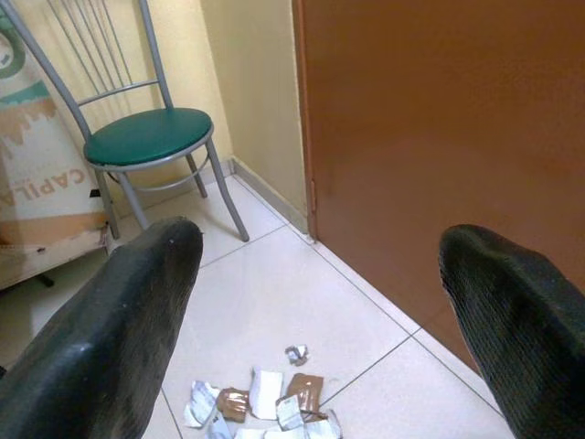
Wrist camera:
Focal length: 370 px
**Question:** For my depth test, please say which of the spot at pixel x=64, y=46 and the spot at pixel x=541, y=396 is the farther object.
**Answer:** the spot at pixel x=64, y=46

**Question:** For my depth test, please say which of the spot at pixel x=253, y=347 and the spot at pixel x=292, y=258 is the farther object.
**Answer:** the spot at pixel x=292, y=258

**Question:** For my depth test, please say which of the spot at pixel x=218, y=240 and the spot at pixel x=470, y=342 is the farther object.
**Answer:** the spot at pixel x=218, y=240

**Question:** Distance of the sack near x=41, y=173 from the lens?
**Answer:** around 45.5 inches

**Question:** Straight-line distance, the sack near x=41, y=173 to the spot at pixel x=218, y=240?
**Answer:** around 23.1 inches

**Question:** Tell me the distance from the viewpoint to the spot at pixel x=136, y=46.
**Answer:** around 45.6 inches

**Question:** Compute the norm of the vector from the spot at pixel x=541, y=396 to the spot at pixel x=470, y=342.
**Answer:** around 0.9 inches

